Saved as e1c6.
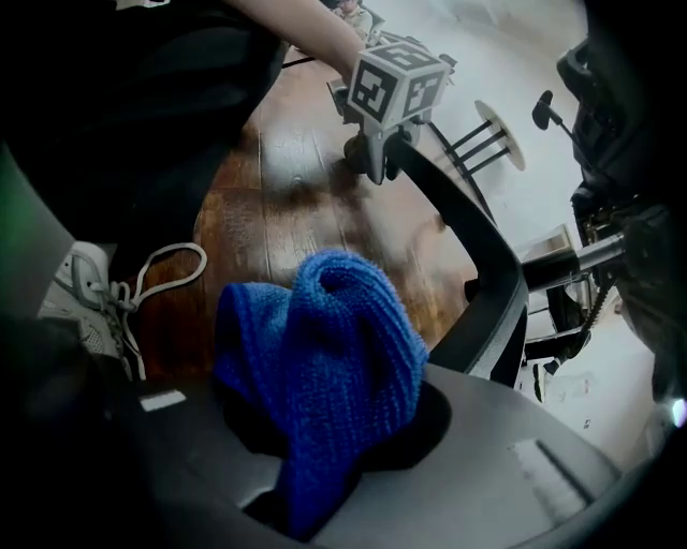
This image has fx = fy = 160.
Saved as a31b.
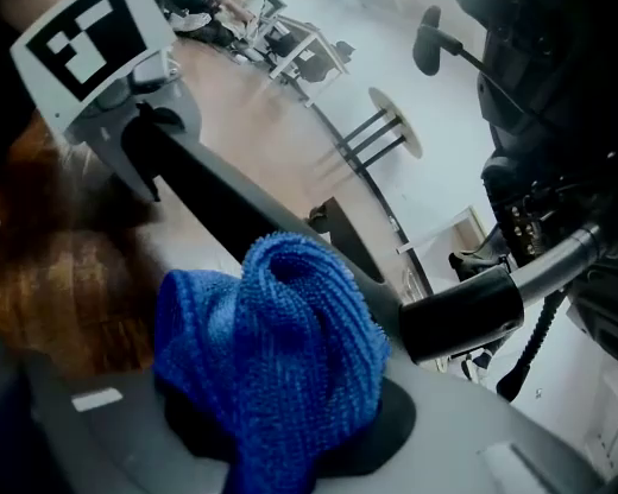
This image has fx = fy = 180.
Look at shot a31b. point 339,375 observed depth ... 53 mm
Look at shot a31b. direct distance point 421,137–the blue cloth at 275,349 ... 2843 mm
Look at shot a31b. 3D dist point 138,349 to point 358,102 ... 3113 mm
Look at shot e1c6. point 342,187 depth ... 257 mm
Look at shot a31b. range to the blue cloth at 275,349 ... 56 mm
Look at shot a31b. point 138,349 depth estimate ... 106 mm
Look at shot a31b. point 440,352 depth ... 109 mm
